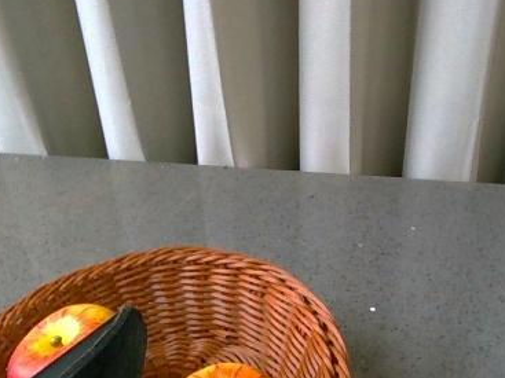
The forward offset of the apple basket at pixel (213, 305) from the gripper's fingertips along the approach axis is 0.244 meters.
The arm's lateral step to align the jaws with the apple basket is 0.083 meters left.
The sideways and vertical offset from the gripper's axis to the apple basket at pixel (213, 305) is 0.083 meters left and 0.200 meters down.
